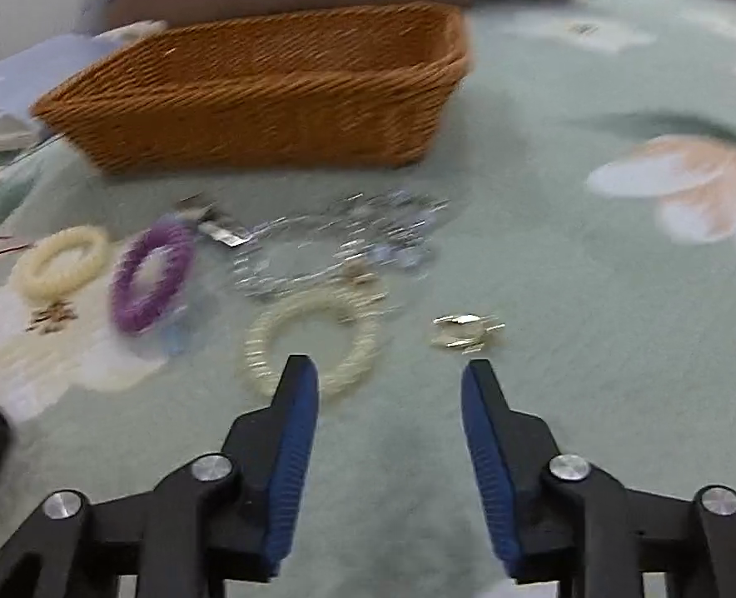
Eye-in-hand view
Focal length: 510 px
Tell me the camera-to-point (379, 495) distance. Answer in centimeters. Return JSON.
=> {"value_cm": 14.4}
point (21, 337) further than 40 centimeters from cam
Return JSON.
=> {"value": false}
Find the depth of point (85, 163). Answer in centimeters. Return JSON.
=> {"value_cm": 34.4}
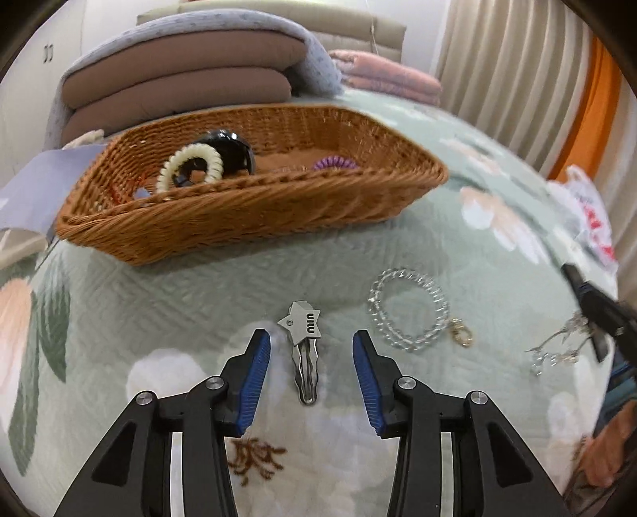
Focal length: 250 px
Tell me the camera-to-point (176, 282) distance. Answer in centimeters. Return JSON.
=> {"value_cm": 14.3}
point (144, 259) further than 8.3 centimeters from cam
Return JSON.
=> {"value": true}
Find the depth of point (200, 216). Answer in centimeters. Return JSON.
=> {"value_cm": 12.3}
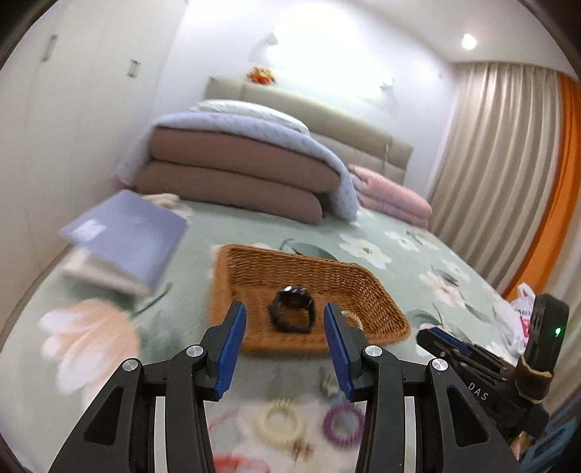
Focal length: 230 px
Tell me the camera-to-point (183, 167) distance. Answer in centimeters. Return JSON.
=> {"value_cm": 59.8}
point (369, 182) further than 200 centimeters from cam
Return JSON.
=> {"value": false}
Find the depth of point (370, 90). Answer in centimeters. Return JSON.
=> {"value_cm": 169.0}
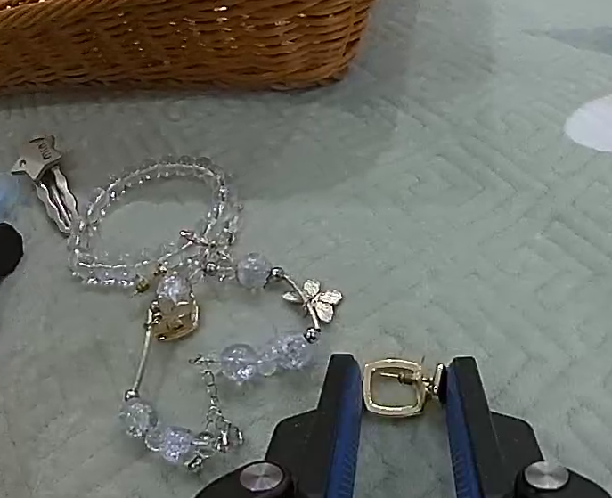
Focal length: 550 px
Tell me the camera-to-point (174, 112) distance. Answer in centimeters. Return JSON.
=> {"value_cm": 22.5}
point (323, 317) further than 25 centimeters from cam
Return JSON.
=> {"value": false}
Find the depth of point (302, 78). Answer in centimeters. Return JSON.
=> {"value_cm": 21.8}
